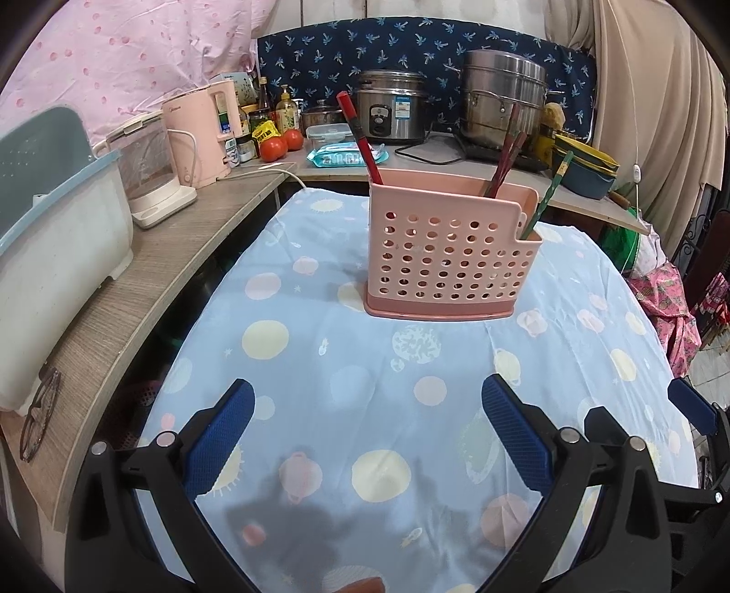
Q: Looking at this photo, is pixel x=248, y=371 or pixel x=359, y=425 farther from where the picture was taken?
A: Pixel x=248, y=371, I'd say.
Q: Figure out whether pixel x=537, y=289 or pixel x=575, y=325 is nearer the camera.
A: That would be pixel x=575, y=325.
Q: Please give distance of pixel x=537, y=289 from pixel x=273, y=247. Report lengths in meters. A rough figure will do.
A: It's about 0.39 meters.
Q: Quick one: depth of pixel x=529, y=321 (meters)? A rough figure will do.
A: It's 0.30 meters away.
Q: How far from the camera would you say pixel x=252, y=510 is (meters)? A rough figure will do.
A: Depth: 0.16 meters.
Q: depth of pixel x=273, y=247
Report lengths in meters. A rough figure will do.
A: It's about 0.40 meters away.
Q: Kindly provide the distance between pixel x=252, y=510 and pixel x=575, y=325. Report lengths in meters. A rough figure will do.
A: About 0.41 meters.
